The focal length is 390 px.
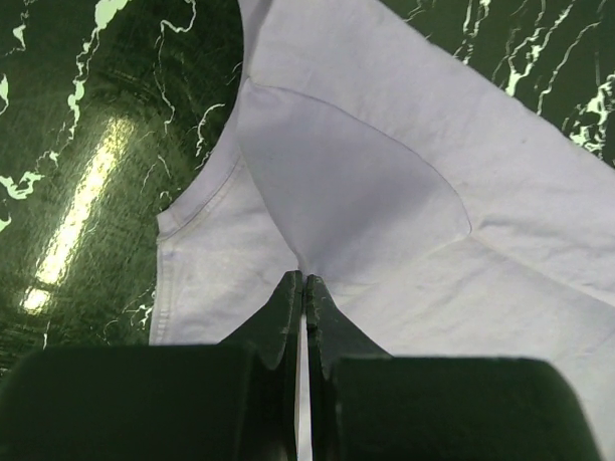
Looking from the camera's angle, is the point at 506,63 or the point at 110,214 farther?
the point at 506,63

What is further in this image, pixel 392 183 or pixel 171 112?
pixel 392 183

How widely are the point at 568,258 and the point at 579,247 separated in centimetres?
1.6

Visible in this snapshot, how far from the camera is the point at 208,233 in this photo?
28.5cm

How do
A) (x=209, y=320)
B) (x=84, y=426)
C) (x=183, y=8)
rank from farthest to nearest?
(x=209, y=320)
(x=183, y=8)
(x=84, y=426)

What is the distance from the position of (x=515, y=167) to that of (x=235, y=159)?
24.7 cm

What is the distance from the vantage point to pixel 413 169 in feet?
1.046

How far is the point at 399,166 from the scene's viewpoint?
0.314 m

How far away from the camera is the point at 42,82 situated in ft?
0.788

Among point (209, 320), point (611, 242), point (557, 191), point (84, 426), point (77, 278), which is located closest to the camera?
point (84, 426)

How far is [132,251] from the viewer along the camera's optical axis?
27.9cm

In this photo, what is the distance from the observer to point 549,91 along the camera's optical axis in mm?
342

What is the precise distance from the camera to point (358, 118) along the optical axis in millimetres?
297

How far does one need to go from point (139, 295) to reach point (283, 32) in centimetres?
21.3

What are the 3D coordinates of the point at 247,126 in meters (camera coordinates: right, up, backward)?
(-0.042, 0.073, -0.273)

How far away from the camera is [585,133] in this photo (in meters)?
0.365

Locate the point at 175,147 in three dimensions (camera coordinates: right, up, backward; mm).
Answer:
(-91, 57, -270)

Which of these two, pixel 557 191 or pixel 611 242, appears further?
pixel 611 242

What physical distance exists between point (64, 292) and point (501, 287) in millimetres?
377

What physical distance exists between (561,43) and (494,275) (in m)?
0.213

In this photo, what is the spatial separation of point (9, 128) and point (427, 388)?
0.295 metres

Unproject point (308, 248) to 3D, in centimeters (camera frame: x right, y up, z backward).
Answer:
(0.0, -1.4, -31.2)

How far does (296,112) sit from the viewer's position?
28.0 centimetres
